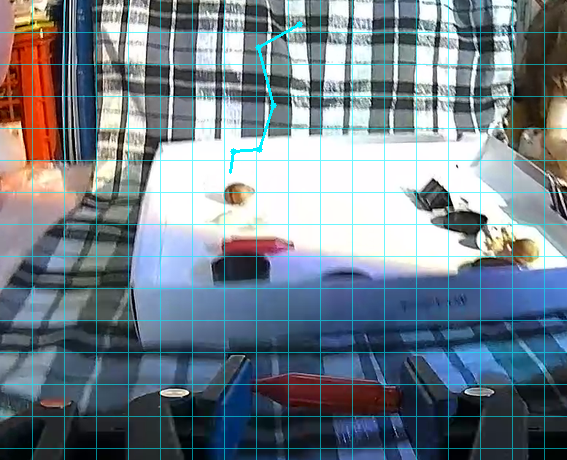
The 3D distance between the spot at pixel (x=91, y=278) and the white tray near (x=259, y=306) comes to five inches.
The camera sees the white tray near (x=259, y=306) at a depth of ten inches.
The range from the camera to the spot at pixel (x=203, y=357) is ten inches.
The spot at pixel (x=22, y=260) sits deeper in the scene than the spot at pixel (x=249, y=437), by five inches.
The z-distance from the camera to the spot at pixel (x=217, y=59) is eighteen inches.
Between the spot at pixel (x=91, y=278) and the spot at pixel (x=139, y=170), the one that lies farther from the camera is the spot at pixel (x=139, y=170).
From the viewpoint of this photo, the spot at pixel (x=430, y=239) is fourteen inches away.
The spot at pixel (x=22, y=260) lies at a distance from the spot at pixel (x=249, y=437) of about eight inches.
